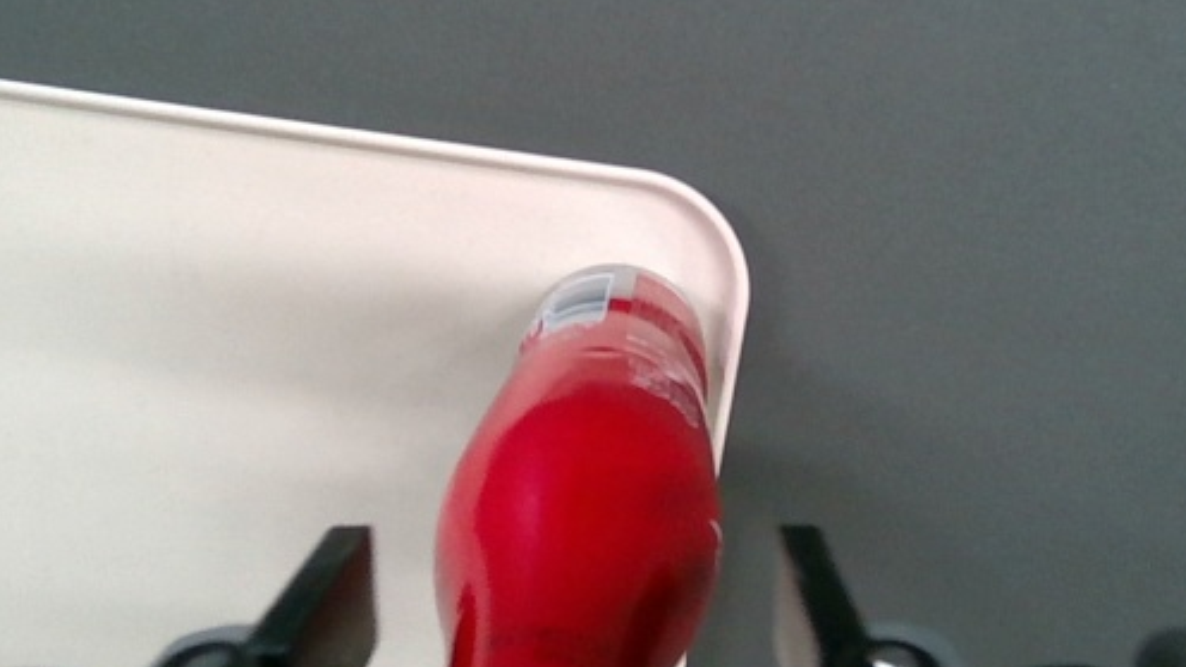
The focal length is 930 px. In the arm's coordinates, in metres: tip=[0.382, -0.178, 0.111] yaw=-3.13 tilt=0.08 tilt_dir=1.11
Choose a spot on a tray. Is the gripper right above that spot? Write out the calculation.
Tray: at (161, 340)
Where the gripper would land: (604, 342)
Gap right in the image ≈ -0.134 m
Gap up in the image ≈ 0.003 m
Image right, in the arm's axes = (cos(yaw), sin(yaw)) = (cos(-3.13), sin(-3.13)) = (-1.000, -0.012)
Image up, in the arm's axes = (-sin(yaw), cos(yaw)) = (0.012, -1.000)
Move = gap right · image right + gap up · image up = -0.134 · (-1.000, -0.012) + 0.003 · (0.012, -1.000) = (0.134, -0.001) m
Goal = tip + move = (0.382, -0.178) + (0.134, -0.001) = (0.516, -0.179) m
Length of the move = √(0.134² + (-0.001)²) = 0.134 m
Lined up (within 0.02 m)? 0.134 ≥ 0.02, so no
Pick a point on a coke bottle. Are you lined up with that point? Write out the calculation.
Coke bottle: at (579, 531)
Where the gripper would land: (604, 342)
Gap right in the image ≈ 0.006 m, ignoring height (the point only appears left of the landing spot because of the viewpoint)
Gap up in the image ≈ 0.023 m, ignoring height (the point only appears below the landing spot because of the viewpoint)
Image right, in the arm's axes = (cos(yaw), sin(yaw)) = (cos(-3.13), sin(-3.13)) = (-1.000, -0.012)
Image up, in the arm's axes = (-sin(yaw), cos(yaw)) = (0.012, -1.000)
Move = gap right · image right + gap up · image up = 0.006 · (-1.000, -0.012) + 0.023 · (0.012, -1.000) = (-0.006, -0.023) m
Goal = tip + move = (0.382, -0.178) + (-0.006, -0.023) = (0.376, -0.201) m
Length of the move = √((-0.006)² + (-0.023)²) = 0.024 m
Lined up (within 0.02 m)? 0.024 ≥ 0.02, so no
